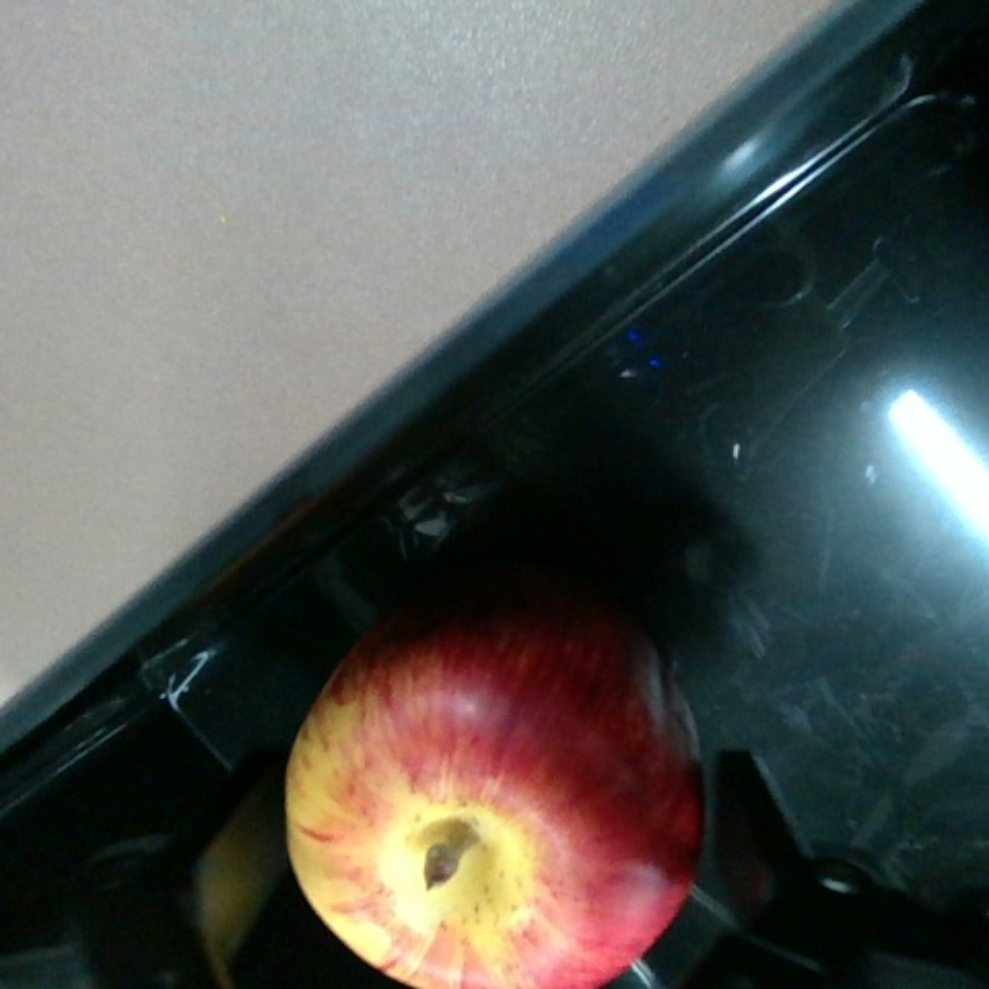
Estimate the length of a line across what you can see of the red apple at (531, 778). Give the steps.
Actual size ≈ 6.7 cm
Endpoints: (287, 778), (701, 778)
Size in pixels = 701 − 287 = 414 px
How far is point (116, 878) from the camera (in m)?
0.107
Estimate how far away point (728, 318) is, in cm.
15.8
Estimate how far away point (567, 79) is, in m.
0.151
